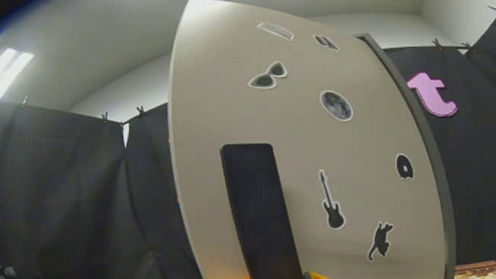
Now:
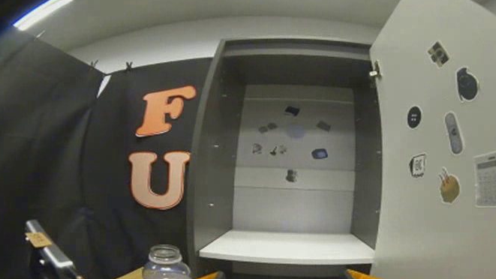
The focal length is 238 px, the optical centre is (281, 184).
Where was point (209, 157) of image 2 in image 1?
hidden
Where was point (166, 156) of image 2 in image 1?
hidden
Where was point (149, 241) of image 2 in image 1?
hidden
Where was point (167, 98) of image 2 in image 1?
hidden
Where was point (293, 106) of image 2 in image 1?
hidden
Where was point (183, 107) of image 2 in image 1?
hidden
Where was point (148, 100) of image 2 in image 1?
hidden
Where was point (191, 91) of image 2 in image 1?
hidden
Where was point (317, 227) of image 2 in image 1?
hidden
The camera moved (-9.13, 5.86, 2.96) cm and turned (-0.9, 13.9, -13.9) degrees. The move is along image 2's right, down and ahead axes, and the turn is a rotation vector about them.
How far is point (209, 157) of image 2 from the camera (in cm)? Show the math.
Same point in image 1: hidden, so can't triangulate
Estimated depth ≈ 55.0 cm
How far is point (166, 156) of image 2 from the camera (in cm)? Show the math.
Same point in image 1: hidden, so can't triangulate
Estimated depth ≈ 105.9 cm
